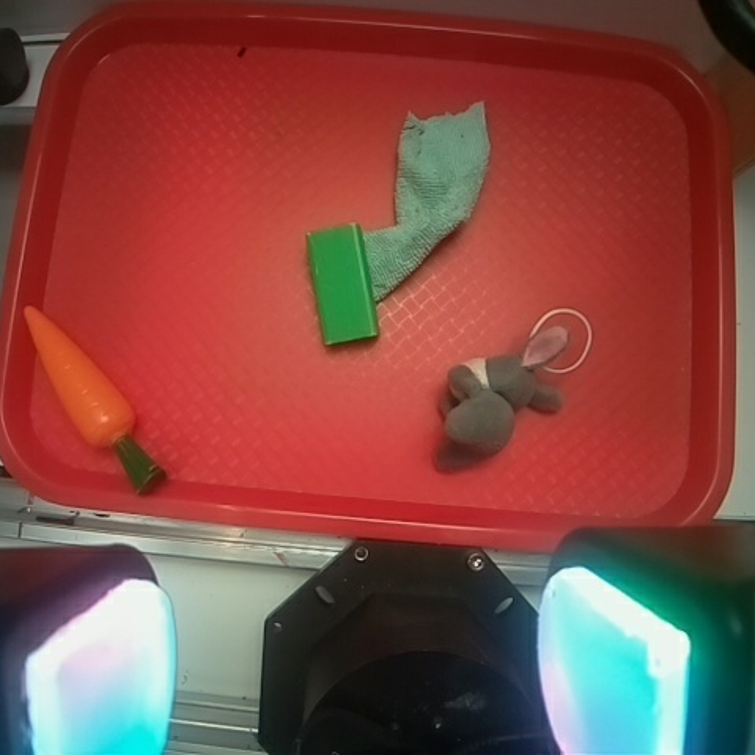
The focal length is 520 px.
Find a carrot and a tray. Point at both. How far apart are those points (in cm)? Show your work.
Carrot: pixel (82, 378), depth: about 28.1 cm
Tray: pixel (379, 497), depth: about 28.5 cm
Difference across the image: about 17.6 cm
Depth difference = 28.5 - 28.1 = 0.4 cm
Straight-line distance = sqrt(difference across the image^2 + depth difference^2) = sqrt(17.6^2 + 0.4^2) = 17.6 cm
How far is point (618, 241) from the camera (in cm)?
29.6
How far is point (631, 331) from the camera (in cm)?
29.1
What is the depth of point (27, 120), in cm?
31.6
